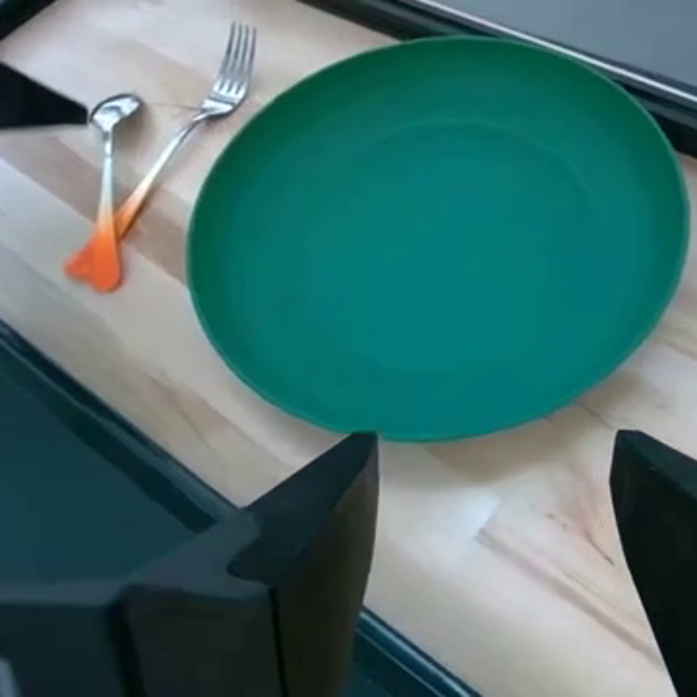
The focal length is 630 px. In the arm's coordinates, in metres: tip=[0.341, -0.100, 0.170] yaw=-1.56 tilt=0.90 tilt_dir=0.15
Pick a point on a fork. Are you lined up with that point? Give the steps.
Fork: pixel (229, 88)
Going straight down, the gripper lands at: (534, 617)
Error right in the image ~ -0.195 m
Error up in the image ~ 0.358 m
Image right, in the arm's axes = (cos(yaw), sin(yaw)) = (cos(-1.56), sin(-1.56)) = (0.011, -1.000)
Image up, in the arm's axes = (-sin(yaw), cos(yaw)) = (1.000, 0.011)
Move = error right * image right + error up * image up = -0.195 * (0.011, -1.000) + 0.358 * (1.000, 0.011) = (0.356, 0.199) m
New position = tip + move = (0.341, -0.100) + (0.356, 0.199) = (0.697, 0.099) m
Distance to move = sqrt(0.356**2 + 0.199**2) = 0.408 m
Lined up (within 0.02 m)? 0.408 >= 0.02, so no
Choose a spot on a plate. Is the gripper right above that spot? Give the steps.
Plate: pixel (440, 223)
Going straight down, the gripper lands at: (534, 617)
Error right in the image ~ -0.039 m
Error up in the image ~ 0.207 m
Image right, in the arm's axes = (cos(yaw), sin(yaw)) = (cos(-1.56), sin(-1.56)) = (0.011, -1.000)
Image up, in the arm's axes = (-sin(yaw), cos(yaw)) = (1.000, 0.011)
Move = error right * image right + error up * image up = -0.039 * (0.011, -1.000) + 0.207 * (1.000, 0.011) = (0.207, 0.041) m
New position = tip + move = (0.341, -0.100) + (0.207, 0.041) = (0.548, -0.059) m
Distance to move = sqrt(0.207**2 + 0.041**2) = 0.211 m
Lined up (within 0.02 m)? 0.211 >= 0.02, so no
